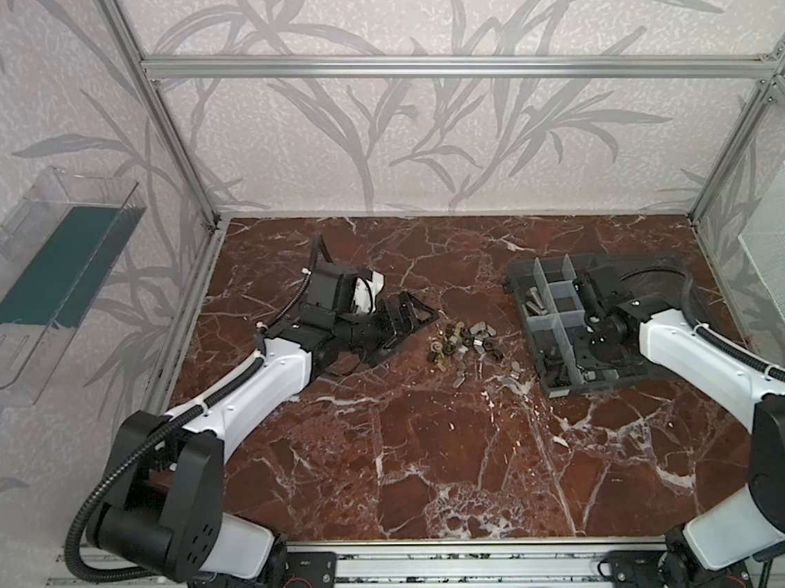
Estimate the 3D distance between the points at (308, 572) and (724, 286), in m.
1.027
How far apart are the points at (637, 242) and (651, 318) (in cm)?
61.2
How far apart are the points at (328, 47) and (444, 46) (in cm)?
21.7
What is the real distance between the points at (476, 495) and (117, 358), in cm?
68.1
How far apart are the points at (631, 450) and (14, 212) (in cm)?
101.1
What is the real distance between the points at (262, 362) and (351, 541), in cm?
40.2
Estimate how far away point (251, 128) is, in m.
1.096
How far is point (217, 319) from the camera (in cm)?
105.3
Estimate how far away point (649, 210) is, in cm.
128.4
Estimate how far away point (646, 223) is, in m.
1.234
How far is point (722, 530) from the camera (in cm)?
58.8
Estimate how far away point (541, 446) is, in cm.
88.4
